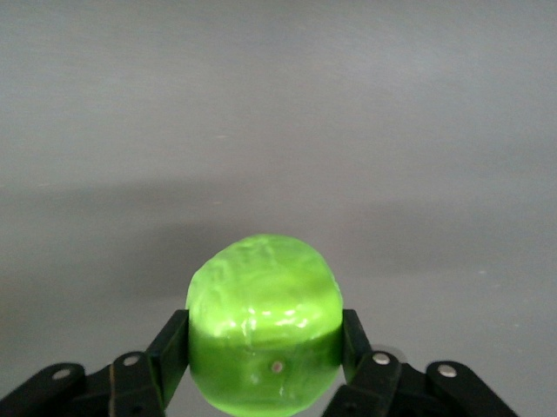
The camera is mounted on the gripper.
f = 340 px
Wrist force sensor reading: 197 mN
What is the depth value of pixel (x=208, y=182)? 31.4 centimeters
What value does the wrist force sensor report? The wrist force sensor reports 197 mN.
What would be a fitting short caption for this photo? Gripper holding a shiny green object
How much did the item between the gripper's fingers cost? Can't tell from the photo
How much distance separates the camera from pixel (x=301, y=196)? 32.2 centimeters
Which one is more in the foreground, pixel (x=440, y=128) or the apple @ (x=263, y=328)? the apple @ (x=263, y=328)
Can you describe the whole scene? A shiny, rounded bright green object sits between two black gripper fingers at the bottom of the view. Behind it is a plain, smooth grey surface with soft shadows and faint reflections.
